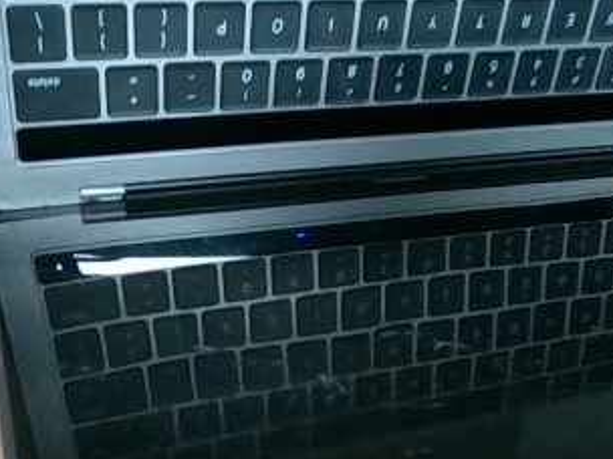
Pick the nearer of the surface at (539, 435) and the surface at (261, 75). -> surface at (539, 435)
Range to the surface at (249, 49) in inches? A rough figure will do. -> 10
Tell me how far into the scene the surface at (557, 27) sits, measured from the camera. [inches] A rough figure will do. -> 12
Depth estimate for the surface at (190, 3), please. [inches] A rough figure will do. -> 10
